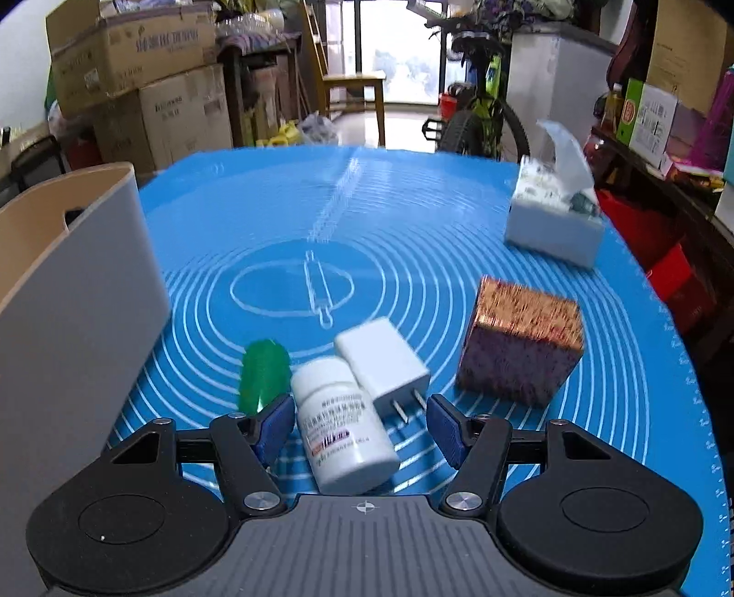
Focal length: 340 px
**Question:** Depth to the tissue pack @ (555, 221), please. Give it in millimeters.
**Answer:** about 253 millimeters

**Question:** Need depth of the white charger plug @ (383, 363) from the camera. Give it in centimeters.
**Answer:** about 17.3 centimeters

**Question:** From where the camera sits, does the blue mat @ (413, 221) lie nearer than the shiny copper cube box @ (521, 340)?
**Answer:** no

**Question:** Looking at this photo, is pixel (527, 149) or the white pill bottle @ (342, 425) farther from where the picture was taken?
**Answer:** pixel (527, 149)

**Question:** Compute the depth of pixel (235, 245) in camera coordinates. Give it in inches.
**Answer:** about 11.6 inches

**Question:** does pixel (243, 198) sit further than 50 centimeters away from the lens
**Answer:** no

